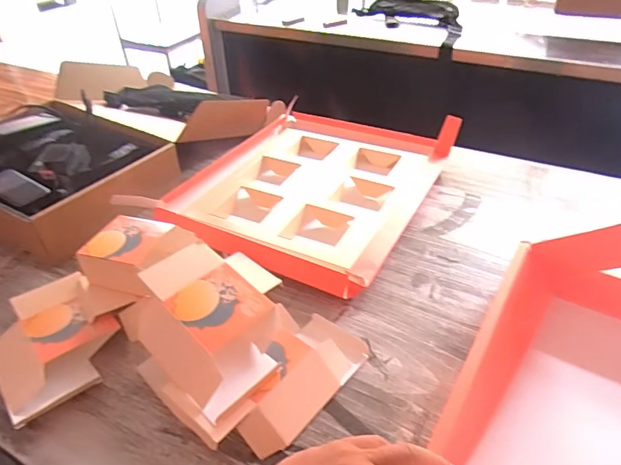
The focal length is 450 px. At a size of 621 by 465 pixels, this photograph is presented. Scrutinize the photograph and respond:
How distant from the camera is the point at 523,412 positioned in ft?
1.506

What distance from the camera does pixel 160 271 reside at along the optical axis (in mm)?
499

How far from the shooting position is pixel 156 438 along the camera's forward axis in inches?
17.29

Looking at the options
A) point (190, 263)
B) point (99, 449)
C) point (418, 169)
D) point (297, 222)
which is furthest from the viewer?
point (418, 169)

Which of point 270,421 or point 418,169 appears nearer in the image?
point 270,421

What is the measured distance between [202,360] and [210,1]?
1244 millimetres

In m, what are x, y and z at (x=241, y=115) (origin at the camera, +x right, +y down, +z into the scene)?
(-0.131, -0.224, 0.855)

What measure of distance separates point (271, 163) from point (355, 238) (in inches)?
10.45

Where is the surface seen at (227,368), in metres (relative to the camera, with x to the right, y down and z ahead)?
(-0.081, 0.133, 0.435)

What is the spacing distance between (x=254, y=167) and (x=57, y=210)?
330mm

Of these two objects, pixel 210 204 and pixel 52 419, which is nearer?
pixel 52 419

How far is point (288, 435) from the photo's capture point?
0.434 meters

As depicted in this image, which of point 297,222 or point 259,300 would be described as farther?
point 297,222

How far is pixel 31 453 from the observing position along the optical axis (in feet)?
1.420

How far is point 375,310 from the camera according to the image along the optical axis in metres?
0.561

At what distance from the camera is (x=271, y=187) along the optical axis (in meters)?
0.739

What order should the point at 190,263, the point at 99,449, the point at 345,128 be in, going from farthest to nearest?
the point at 345,128, the point at 190,263, the point at 99,449

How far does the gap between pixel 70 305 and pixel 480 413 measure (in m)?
0.476

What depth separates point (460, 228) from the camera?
27.00 inches

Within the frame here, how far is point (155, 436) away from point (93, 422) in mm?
70

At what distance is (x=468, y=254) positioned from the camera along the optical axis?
2.099 ft

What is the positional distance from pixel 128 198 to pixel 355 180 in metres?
0.359

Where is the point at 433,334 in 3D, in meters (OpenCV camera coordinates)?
(0.145, 0.120, 0.529)
